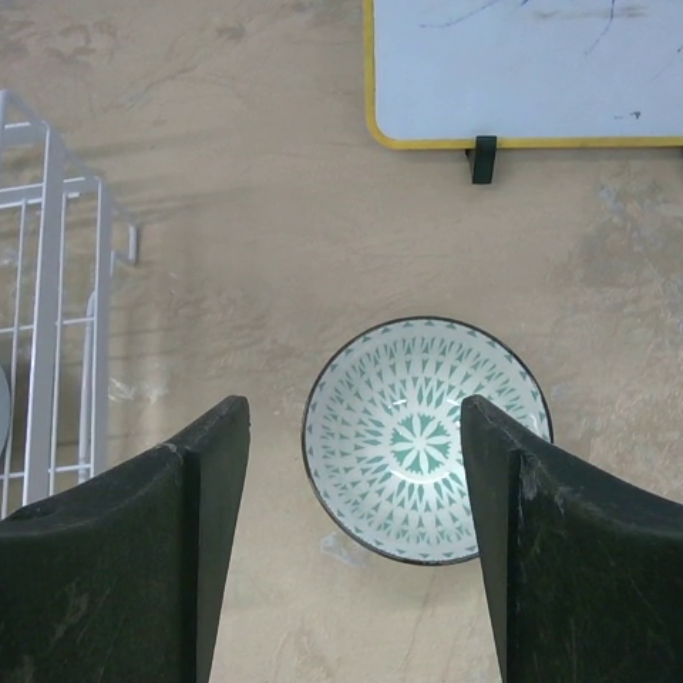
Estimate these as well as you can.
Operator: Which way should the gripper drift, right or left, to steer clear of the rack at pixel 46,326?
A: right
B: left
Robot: A: right
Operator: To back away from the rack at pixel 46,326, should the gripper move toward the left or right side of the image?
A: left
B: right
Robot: B: right
